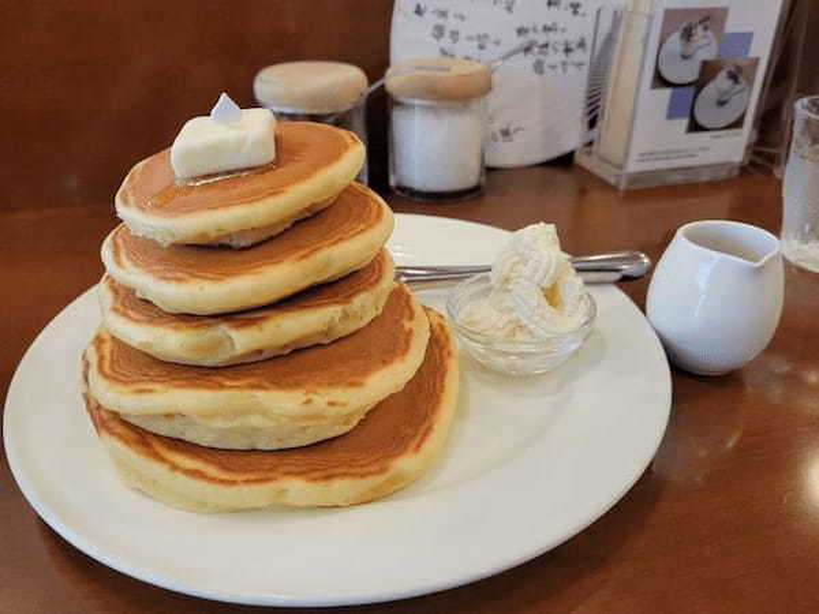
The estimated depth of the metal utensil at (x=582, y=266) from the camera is 538 millimetres.
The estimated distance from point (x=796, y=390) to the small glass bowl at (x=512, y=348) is 126 millimetres.
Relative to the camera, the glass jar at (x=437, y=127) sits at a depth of 644 millimetres.
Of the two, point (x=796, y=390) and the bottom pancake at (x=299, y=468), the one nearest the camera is the bottom pancake at (x=299, y=468).
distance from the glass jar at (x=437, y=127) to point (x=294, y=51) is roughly 94 millimetres
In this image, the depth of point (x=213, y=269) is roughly 411 millimetres.
